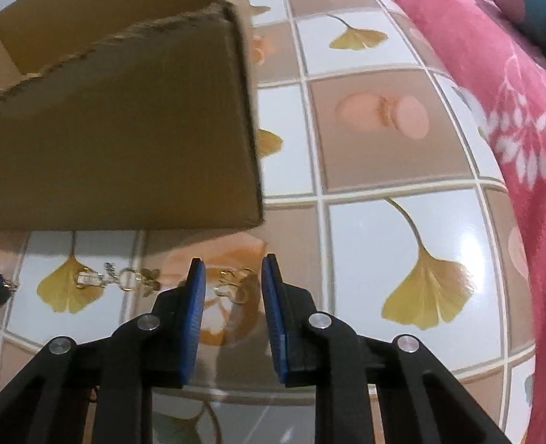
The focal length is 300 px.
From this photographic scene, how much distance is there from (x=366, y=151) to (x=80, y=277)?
0.183 metres

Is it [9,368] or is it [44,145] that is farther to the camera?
[9,368]

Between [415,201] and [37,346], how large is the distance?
9.05 inches

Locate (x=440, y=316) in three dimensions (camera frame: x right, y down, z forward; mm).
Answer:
(81, 46, 121)

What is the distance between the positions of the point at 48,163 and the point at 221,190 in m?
0.075

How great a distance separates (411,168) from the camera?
15.3 cm

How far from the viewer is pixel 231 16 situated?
2.14 inches

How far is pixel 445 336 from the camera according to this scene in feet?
0.381

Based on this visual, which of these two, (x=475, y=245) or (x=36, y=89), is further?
(x=475, y=245)

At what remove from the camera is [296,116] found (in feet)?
0.604

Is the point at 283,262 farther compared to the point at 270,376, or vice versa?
the point at 283,262

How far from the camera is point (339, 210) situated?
0.502 feet

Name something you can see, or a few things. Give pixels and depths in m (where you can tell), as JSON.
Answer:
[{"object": "pink flowered blanket", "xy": [522, 94]}, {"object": "torn-edged open box", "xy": [90, 156], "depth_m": 0.092}, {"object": "small gold earring", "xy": [234, 283], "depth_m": 0.141}]

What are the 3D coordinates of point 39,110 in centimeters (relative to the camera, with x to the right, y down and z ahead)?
(-7.3, -3.4, 6.6)

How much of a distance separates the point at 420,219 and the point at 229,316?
10.7 centimetres

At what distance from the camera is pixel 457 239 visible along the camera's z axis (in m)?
0.133

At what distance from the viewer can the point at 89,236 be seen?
0.504 feet

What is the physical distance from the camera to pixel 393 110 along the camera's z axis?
17.1 cm
